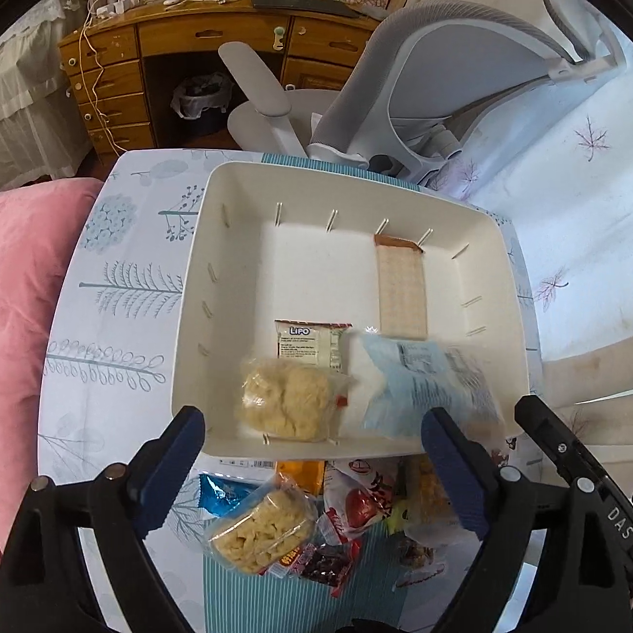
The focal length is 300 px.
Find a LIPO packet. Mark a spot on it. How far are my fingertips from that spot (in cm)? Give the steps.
Where the fingertips would meet: at (309, 408), depth ≈ 13.1 cm
LIPO packet: at (312, 341), depth ≈ 28.0 cm
Ahead = object depth - fingertip depth = 28.0 - 13.1 = 14.9 cm
Right of the fingertips ≈ 0.2 cm
Down from the fingertips ≈ -2.5 cm
Total distance = √(ahead² + right² + down²) = √(14.9² + 0.2² + (-2.5)²) = 15.1 cm
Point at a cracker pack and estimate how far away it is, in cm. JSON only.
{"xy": [402, 292], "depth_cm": 31.9}
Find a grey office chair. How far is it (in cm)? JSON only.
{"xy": [434, 98], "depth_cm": 37.2}
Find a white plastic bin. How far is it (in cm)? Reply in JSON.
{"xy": [195, 302], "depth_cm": 22.8}
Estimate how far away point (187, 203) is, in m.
0.317
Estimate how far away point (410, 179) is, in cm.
52.8
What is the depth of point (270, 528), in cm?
20.8
